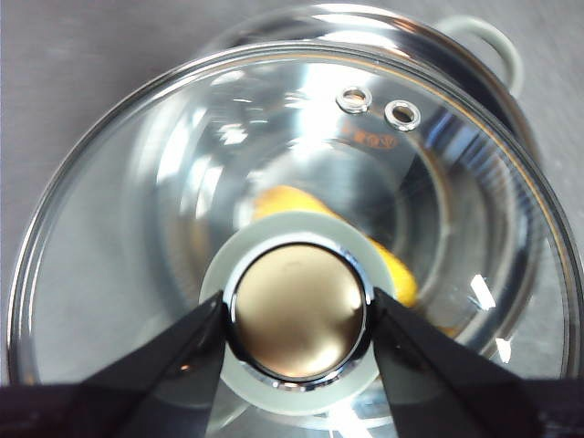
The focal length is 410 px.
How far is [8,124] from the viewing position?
36.5 centimetres

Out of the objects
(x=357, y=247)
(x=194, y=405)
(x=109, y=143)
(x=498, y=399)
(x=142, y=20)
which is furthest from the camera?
(x=142, y=20)

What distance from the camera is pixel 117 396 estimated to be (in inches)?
2.57

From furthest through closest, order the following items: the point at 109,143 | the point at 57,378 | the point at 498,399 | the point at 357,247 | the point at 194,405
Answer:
the point at 57,378 → the point at 109,143 → the point at 357,247 → the point at 194,405 → the point at 498,399

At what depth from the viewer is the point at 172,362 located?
0.09 meters

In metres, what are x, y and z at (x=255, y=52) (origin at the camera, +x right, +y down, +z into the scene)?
(-0.017, -0.065, 0.162)

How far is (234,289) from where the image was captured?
0.379ft

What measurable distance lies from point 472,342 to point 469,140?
0.13m

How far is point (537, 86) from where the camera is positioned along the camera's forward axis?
1.337ft

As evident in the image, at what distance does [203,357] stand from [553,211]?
0.15 metres

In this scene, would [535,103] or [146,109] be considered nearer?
[146,109]

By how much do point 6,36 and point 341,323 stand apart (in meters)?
0.43

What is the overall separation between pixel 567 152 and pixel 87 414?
460mm

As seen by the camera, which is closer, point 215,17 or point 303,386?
point 303,386

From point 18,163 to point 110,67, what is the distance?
11.6 centimetres

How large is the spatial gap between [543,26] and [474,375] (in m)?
0.46

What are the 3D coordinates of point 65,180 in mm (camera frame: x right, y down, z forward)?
(-85, -14, 152)

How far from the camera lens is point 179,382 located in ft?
0.28

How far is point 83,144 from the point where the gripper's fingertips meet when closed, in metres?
0.10

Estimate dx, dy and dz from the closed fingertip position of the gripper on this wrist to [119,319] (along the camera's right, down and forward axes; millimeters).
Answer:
(-150, 57, 214)

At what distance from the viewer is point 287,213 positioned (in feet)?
0.42

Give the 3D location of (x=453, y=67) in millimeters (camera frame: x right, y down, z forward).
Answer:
(95, -94, 257)

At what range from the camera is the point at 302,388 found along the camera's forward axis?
11.1 centimetres

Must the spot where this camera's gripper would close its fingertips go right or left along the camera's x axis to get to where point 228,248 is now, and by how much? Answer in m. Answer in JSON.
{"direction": "left", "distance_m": 0.021}

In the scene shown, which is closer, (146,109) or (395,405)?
(395,405)

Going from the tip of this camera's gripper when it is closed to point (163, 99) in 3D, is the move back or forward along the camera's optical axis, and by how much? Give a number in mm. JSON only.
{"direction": "forward", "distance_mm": 35}

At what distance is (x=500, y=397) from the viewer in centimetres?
6.0
